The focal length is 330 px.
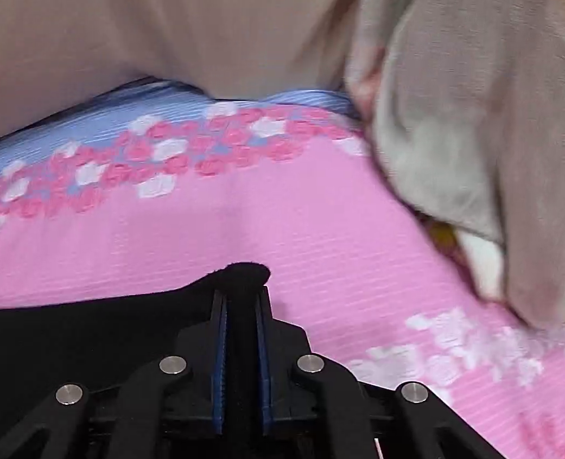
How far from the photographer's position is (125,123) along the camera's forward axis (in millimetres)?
347

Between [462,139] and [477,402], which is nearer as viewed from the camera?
[477,402]

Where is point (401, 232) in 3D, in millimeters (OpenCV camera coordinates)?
(91, 3, 244)

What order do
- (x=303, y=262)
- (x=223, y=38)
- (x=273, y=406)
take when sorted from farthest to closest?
1. (x=223, y=38)
2. (x=303, y=262)
3. (x=273, y=406)

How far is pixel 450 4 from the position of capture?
0.180 m

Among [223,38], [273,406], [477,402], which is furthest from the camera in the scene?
[223,38]

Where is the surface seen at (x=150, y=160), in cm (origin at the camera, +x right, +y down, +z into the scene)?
(-13.1, -6.9, 31.1)

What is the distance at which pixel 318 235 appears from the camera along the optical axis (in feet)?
0.792

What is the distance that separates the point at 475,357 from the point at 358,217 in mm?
135

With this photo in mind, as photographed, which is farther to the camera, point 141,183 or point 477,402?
point 141,183

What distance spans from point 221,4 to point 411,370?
1.131 feet

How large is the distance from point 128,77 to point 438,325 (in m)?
0.411

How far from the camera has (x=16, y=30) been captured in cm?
21.8

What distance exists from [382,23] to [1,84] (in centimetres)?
41.2

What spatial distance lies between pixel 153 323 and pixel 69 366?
2.22 inches

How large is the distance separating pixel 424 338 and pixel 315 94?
0.971ft

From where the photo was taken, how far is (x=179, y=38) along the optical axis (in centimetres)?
30.1

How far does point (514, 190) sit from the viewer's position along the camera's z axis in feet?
0.702

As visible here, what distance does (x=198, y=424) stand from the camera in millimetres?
65

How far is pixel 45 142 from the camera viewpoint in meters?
0.343

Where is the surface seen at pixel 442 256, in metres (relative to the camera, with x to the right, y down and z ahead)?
(0.124, 0.021, 0.239)

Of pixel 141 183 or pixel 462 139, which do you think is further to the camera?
pixel 141 183

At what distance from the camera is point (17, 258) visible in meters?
0.226
